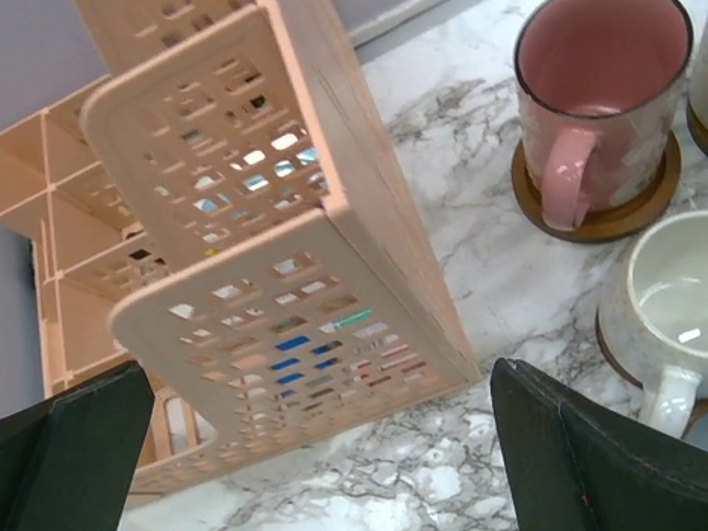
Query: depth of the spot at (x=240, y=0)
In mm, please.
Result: 282 millimetres, roughly.
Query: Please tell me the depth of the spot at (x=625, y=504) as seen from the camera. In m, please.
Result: The depth is 0.079 metres.
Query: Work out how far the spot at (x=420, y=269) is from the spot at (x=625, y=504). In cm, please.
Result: I'd say 21.3 centimetres.
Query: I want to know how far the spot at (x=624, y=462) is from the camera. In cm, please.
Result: Roughly 8.1 centimetres.
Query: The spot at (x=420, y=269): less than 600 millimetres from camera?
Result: Yes.
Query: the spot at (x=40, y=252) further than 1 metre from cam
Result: No.
